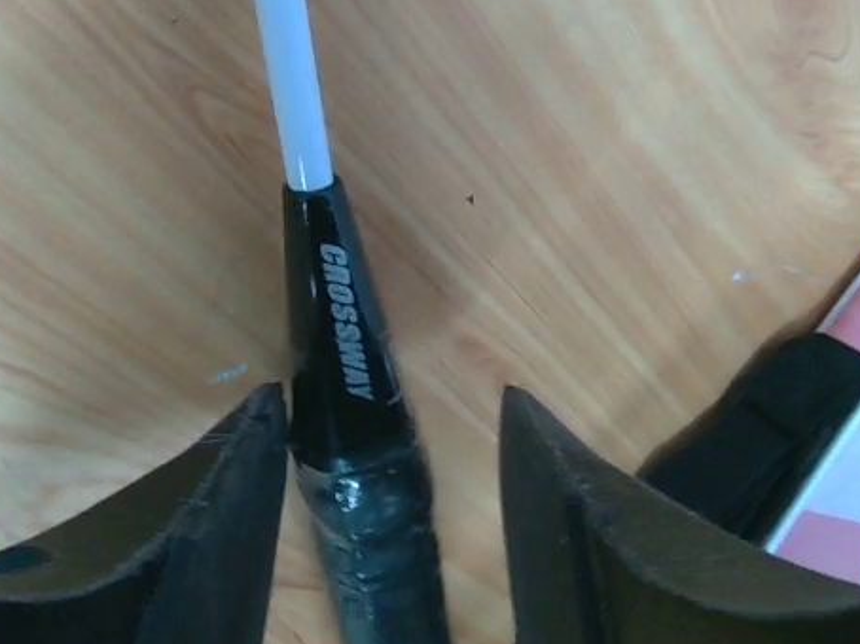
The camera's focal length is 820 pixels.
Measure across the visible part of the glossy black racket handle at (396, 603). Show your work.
True size ~ 2.1 cm
Edges: (340, 614), (442, 596)
Apparent size = sqrt((442 - 340)**2 + (614 - 596)**2) = 104 px
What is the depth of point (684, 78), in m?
0.17
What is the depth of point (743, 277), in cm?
20.0
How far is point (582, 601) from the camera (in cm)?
7.8
